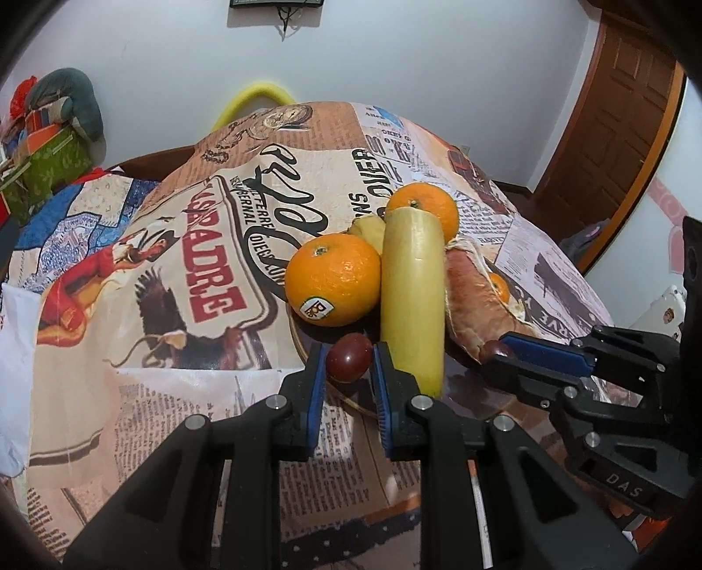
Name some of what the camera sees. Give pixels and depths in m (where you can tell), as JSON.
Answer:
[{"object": "small dark red grape", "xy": [349, 364], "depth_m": 0.115}, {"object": "newspaper-print cloth", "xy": [184, 272], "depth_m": 0.179}, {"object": "wooden door", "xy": [614, 132]}, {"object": "dark round plate", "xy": [295, 333], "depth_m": 0.162}]

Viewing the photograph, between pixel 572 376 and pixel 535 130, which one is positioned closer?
pixel 572 376

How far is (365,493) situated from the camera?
11.4 centimetres

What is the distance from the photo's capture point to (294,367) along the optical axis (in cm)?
15.3

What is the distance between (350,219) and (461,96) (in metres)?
1.526

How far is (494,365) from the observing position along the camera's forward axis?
0.115m

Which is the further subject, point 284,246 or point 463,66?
point 463,66

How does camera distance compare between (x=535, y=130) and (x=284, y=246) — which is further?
(x=535, y=130)

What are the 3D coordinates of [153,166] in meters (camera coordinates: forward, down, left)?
(0.568, -0.336, 0.571)

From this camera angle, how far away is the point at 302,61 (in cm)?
91.6

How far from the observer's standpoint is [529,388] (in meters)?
0.096

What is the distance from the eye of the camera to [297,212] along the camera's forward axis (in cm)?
28.4

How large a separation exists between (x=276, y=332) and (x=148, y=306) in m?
0.098

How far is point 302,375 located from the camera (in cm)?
9.5

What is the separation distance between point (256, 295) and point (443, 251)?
0.425 ft

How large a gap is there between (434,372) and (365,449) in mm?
60

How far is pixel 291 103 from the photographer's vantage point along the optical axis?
105.7 centimetres

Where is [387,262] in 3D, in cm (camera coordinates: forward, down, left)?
(14.6, -1.1, -1.9)
